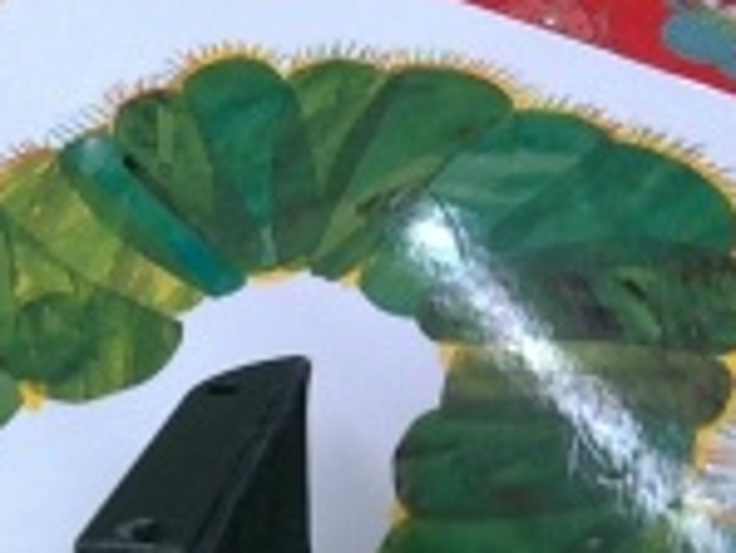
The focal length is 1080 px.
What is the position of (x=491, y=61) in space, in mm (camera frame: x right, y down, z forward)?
(19, -32, 165)

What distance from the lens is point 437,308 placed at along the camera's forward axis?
0.136 metres

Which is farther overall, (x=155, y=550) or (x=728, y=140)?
(x=728, y=140)

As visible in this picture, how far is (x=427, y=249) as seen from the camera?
14.2 centimetres

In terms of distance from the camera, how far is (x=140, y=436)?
0.126 metres

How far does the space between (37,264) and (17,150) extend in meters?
0.022

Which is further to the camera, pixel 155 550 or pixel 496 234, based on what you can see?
pixel 496 234

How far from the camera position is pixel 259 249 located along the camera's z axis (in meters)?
0.143

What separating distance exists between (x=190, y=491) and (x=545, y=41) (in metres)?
0.119

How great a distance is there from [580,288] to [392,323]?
2.5cm

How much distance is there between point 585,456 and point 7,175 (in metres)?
0.088

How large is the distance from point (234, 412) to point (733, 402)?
70 millimetres

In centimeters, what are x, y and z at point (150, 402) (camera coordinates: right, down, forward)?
(-2.5, 1.5, 12.9)

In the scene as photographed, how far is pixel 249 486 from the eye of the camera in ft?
0.226

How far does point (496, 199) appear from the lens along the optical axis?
0.147m

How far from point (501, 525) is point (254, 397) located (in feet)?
0.149

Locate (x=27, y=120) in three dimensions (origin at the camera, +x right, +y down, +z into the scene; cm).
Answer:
(-4.8, -2.2, 16.1)

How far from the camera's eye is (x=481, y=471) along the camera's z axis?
121mm

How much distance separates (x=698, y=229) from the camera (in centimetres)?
14.2

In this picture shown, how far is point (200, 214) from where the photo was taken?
0.484ft

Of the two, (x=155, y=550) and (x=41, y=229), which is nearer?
(x=155, y=550)
